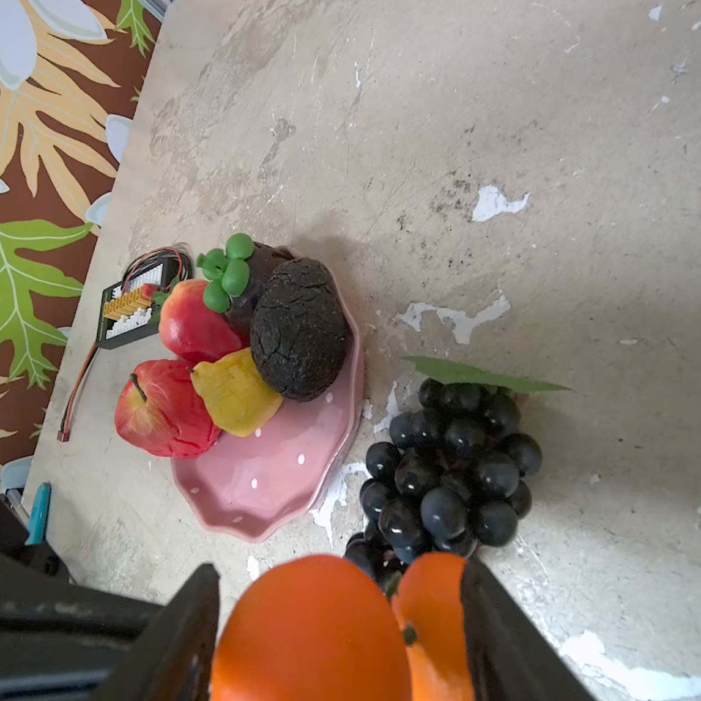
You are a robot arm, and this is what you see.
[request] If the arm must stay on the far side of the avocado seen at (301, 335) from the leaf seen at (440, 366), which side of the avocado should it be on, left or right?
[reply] left
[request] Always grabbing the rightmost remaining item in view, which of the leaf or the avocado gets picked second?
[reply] the avocado
